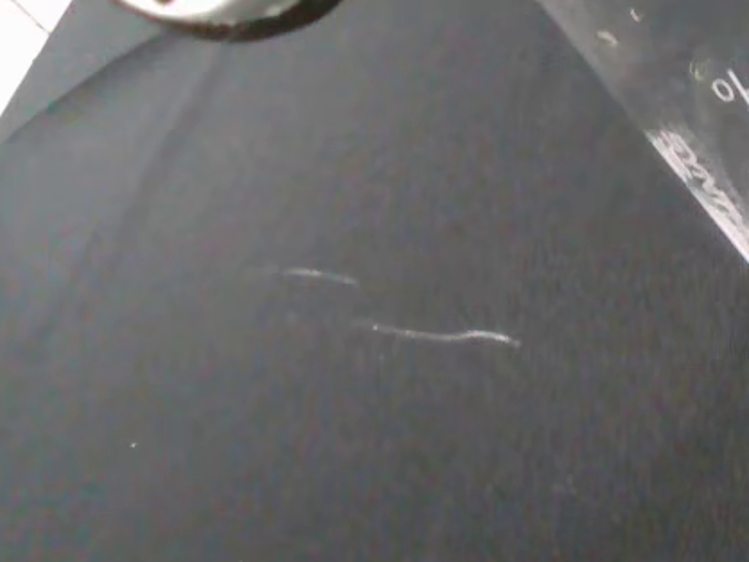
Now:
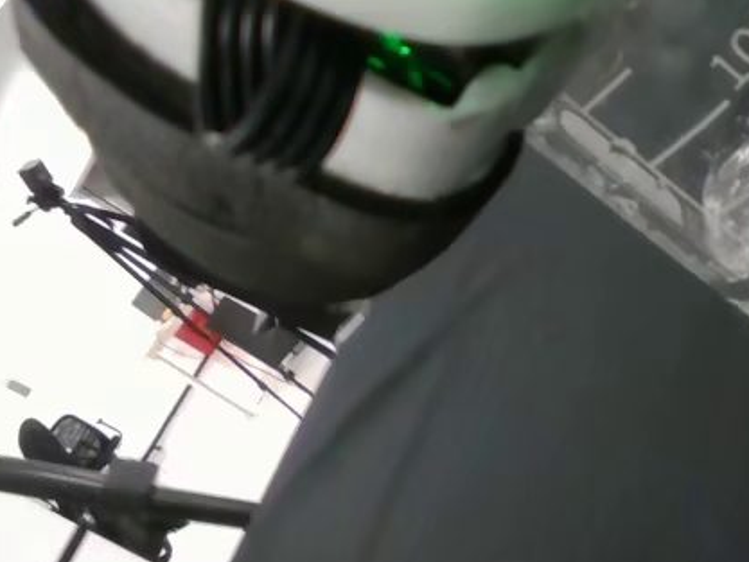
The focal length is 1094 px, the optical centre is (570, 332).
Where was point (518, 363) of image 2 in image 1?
[320, 69]
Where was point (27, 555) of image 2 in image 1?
out of view
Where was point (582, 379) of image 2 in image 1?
[395, 107]
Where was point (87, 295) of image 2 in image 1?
out of view
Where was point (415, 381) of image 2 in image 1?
[192, 54]
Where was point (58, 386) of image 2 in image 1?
out of view
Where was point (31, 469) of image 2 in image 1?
out of view
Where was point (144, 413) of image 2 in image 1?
out of view
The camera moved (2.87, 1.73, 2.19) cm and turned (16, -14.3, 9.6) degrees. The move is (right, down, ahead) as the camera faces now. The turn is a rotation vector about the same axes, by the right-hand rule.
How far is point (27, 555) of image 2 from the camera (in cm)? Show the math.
Same point in image 1: out of view, so can't triangulate
Estimated depth ≈ 298.1 cm
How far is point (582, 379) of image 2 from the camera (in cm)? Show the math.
Same point in image 1: (395, 107)
Lens distortion: small
With the camera's turn undone = (395, 107) rotated by (-16, 14.3, -9.6) degrees = (662, 425)
Shift in x = 662 - 582 = 80 px
Pixels from centre = 662 - 570 = 92 px
Depth = (focal length · move right - pixels from centre · move ahead) / shift = (1094 · 2.87 - 92 · 2.19) / 80 = (3139.78 - 201.48) / 80 = 2938.3 / 80 = 36.7 cm
